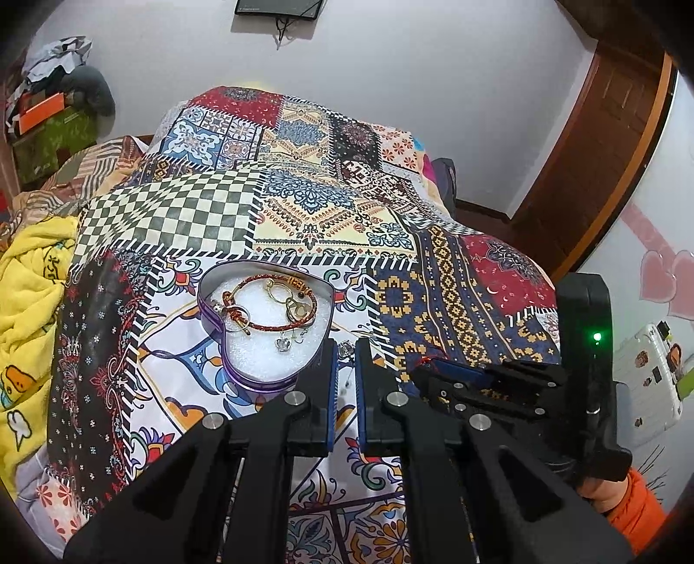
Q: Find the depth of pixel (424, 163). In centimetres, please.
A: 75.5 cm
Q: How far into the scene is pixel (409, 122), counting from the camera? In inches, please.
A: 53.2 in
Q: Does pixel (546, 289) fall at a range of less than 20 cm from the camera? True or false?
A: false
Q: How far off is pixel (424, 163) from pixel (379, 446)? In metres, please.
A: 0.834 m
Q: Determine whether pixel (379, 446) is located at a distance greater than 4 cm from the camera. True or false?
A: true
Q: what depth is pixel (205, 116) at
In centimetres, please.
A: 46.2 cm
